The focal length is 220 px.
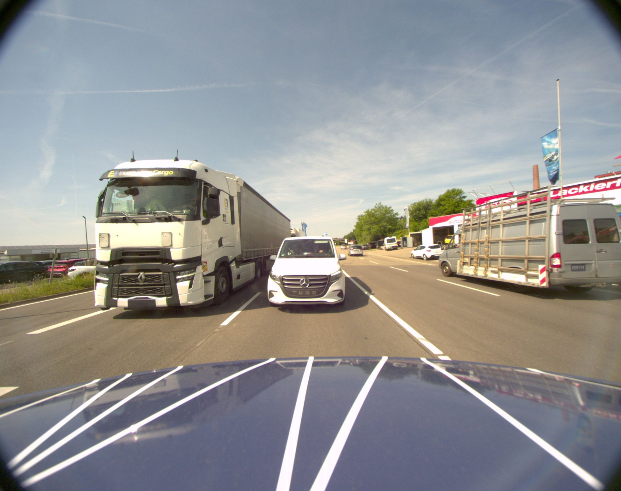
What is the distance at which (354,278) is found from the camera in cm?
1112

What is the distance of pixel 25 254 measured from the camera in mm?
33919

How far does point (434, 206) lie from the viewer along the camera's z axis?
46.4 metres

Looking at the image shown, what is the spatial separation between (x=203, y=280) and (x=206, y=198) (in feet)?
6.24

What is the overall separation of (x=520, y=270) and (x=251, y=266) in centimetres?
889

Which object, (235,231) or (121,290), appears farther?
(235,231)

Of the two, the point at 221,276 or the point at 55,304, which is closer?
the point at 221,276

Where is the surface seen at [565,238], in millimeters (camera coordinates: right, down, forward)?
(6192, -236, 5324)

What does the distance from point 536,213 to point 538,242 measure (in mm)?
1055

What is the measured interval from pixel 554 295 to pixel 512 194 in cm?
1703

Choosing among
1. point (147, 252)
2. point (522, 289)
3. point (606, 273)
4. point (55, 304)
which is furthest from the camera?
point (55, 304)

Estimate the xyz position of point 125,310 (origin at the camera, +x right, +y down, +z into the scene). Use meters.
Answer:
(-3.94, 1.31, 4.62)

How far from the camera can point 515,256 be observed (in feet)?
21.1

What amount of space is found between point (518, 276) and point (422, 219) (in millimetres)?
46883

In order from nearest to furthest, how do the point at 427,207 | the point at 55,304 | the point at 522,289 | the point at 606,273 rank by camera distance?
the point at 606,273 < the point at 522,289 < the point at 55,304 < the point at 427,207

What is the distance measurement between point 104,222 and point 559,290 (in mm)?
10687

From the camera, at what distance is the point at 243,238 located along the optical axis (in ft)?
25.9

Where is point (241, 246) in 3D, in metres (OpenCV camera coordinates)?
(-2.45, -0.07, 7.56)

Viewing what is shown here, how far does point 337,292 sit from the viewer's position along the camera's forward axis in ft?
16.6

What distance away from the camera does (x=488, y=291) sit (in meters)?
7.48

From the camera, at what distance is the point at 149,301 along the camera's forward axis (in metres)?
4.69

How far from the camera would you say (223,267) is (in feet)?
20.9

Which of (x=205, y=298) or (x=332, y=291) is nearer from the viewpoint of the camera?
(x=332, y=291)
